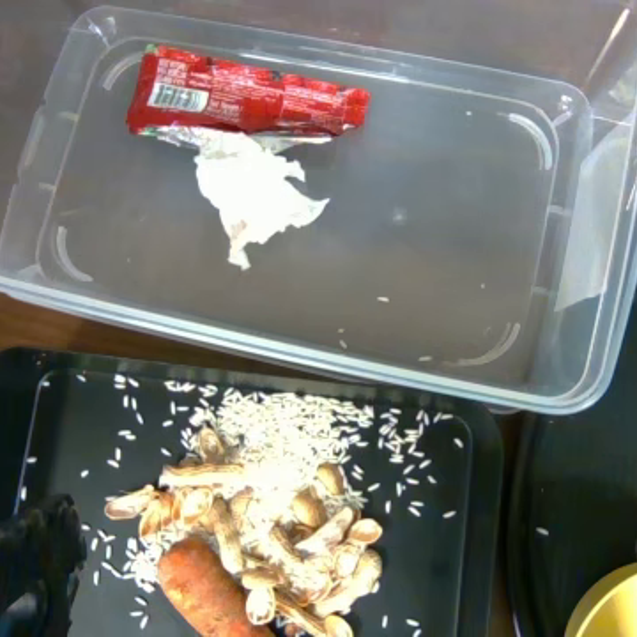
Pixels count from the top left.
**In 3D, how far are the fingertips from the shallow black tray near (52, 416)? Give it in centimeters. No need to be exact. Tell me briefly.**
Something like 30cm.

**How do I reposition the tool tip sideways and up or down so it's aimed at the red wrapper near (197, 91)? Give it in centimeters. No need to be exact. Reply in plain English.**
10cm left and 4cm up to line up with the red wrapper.

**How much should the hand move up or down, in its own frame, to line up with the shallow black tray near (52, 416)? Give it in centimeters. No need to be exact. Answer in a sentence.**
For the arm to point straight at the shallow black tray near (52, 416), its up/down shift in gripper coordinates is 12cm down.

